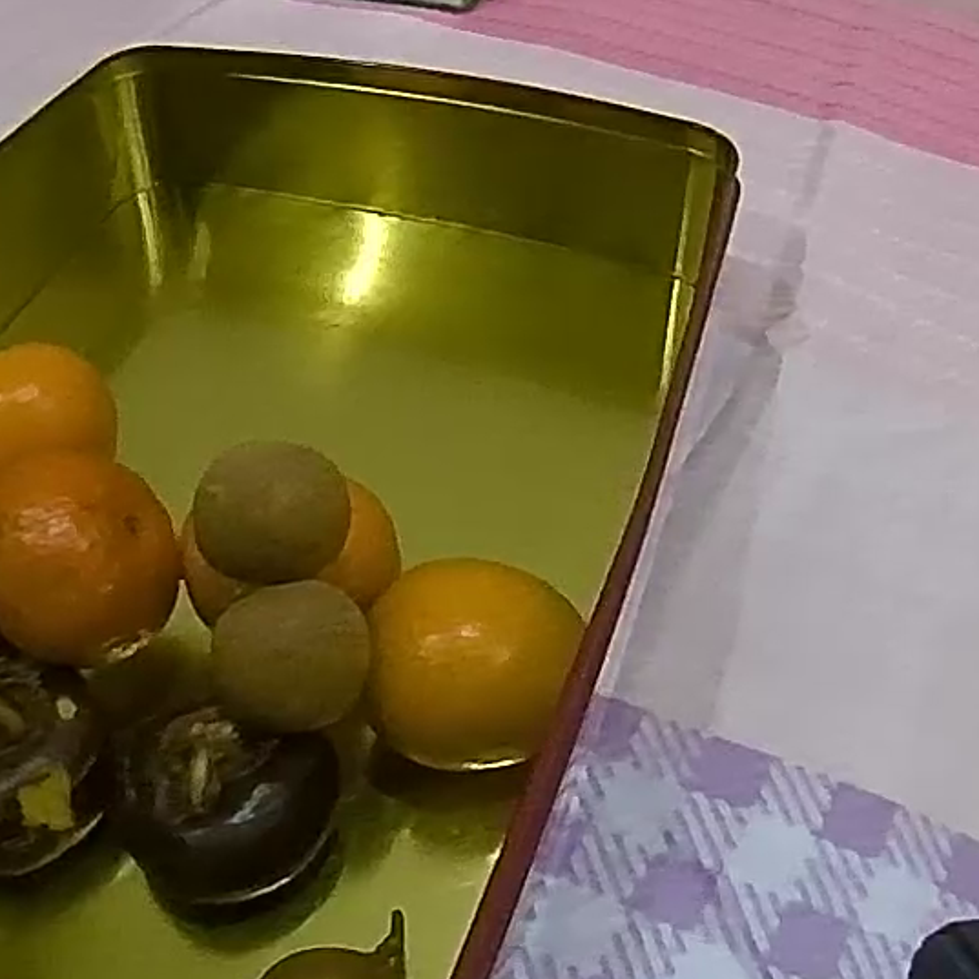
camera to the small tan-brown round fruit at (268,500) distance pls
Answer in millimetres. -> The small tan-brown round fruit at (268,500) sits about 174 mm away.
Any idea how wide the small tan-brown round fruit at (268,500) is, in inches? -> 1.0 in, roughly.
